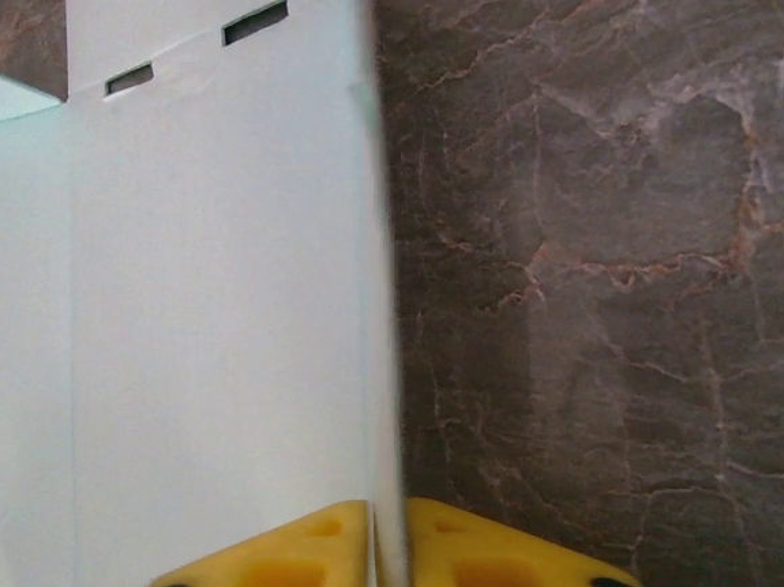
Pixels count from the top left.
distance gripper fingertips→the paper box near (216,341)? 60 millimeters
